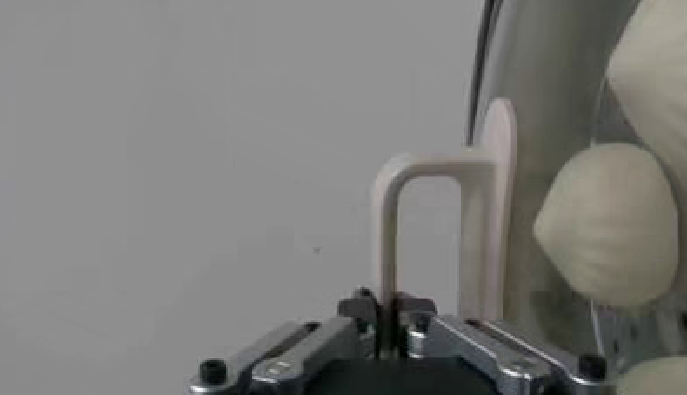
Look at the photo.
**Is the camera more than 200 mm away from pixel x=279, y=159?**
yes

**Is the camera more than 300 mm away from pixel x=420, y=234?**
yes

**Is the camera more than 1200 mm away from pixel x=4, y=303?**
no

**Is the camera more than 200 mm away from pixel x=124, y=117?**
yes

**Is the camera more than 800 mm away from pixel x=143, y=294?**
no

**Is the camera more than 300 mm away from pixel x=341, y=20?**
yes

